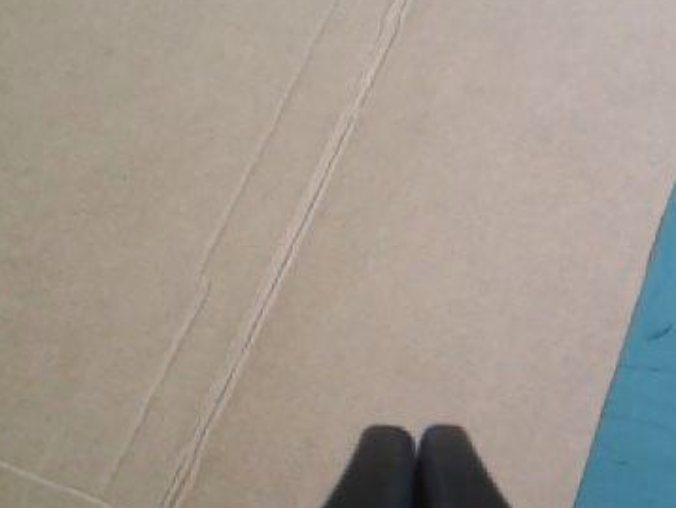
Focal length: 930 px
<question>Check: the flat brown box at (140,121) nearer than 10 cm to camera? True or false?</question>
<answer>false</answer>
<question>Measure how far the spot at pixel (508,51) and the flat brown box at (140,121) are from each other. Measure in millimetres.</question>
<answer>116 mm</answer>
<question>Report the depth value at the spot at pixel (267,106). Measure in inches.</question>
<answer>11.4 in</answer>
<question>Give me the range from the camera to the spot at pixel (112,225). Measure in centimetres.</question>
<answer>27.7 cm</answer>
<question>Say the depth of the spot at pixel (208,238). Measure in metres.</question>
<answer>0.273 m</answer>
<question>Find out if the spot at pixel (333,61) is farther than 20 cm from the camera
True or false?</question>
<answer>true</answer>
